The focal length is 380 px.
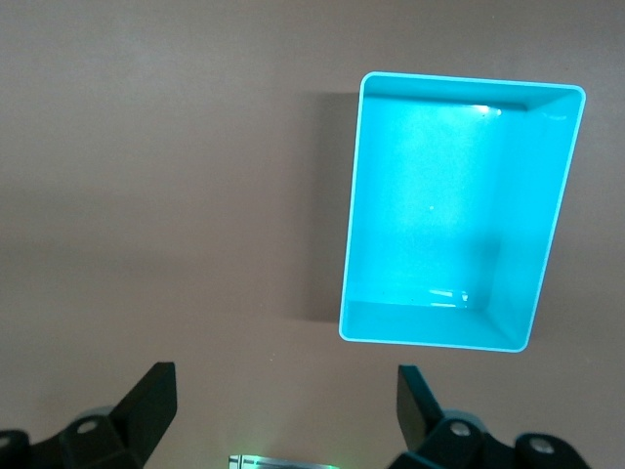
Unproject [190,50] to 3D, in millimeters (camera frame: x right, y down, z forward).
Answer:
(-163, -244, 493)

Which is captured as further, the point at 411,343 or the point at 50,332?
the point at 50,332

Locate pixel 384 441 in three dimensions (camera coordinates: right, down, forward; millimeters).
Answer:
(118, 349, 638)

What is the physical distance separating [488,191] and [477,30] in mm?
208

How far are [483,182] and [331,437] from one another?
48.0 cm

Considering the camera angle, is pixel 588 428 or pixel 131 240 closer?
pixel 131 240

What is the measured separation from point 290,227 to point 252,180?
8.6 centimetres

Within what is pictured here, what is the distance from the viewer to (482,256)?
0.547m

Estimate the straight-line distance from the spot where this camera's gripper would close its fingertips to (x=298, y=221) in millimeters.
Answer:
391

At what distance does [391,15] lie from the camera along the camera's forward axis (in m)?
0.475

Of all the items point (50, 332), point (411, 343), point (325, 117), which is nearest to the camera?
point (411, 343)

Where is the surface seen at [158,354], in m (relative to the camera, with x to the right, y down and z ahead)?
(-0.253, 0.192, 0.610)

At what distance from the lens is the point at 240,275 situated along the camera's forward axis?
22.46 inches

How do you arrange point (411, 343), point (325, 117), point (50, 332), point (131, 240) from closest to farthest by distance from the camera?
point (411, 343) → point (325, 117) → point (131, 240) → point (50, 332)

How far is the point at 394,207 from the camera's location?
535 millimetres

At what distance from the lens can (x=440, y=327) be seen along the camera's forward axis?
51.0 cm

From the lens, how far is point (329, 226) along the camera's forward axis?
1.793ft

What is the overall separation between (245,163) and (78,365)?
0.443 meters

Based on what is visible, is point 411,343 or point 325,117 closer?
point 411,343

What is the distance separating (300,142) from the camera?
0.518 metres

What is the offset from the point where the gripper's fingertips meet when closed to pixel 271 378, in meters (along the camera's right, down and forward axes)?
(-0.059, 0.172, 0.450)

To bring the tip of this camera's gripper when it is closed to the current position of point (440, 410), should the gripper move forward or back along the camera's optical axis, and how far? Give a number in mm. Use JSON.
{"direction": "back", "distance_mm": 49}

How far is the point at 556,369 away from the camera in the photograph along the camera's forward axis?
59.3 centimetres

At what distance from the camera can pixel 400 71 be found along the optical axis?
19.34 inches

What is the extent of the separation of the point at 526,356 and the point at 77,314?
71.3cm

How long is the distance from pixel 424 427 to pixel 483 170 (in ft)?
1.555

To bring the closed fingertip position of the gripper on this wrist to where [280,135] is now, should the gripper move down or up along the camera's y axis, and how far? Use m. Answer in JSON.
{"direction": "up", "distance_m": 0.197}
